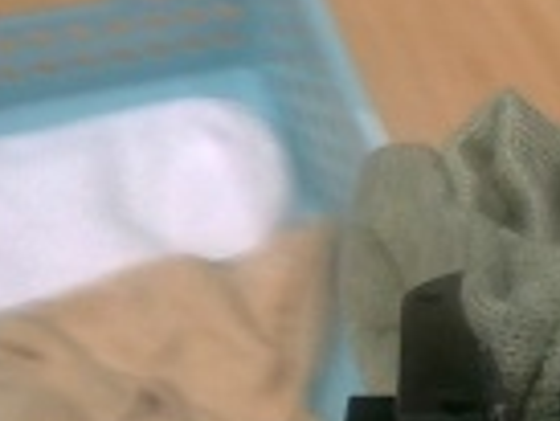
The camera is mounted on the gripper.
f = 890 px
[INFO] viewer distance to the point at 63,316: 13.1 in
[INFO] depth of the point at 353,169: 12.6 in
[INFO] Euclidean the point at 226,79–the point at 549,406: 13.2 in
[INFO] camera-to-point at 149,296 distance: 13.2 in
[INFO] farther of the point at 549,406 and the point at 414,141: the point at 414,141
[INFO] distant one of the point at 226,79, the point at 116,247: the point at 226,79
